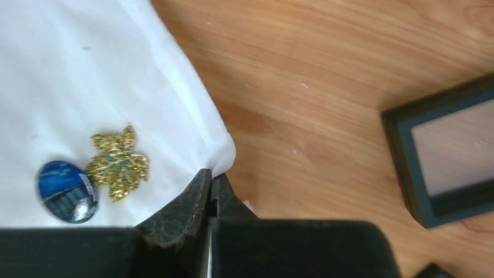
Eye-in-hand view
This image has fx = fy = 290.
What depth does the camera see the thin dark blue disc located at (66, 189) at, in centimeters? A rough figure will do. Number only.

18

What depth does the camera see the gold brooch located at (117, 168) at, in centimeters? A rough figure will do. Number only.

18

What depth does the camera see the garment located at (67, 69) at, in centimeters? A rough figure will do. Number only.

17

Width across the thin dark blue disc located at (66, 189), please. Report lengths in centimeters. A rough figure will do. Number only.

4

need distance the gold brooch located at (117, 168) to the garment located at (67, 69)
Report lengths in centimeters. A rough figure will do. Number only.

7

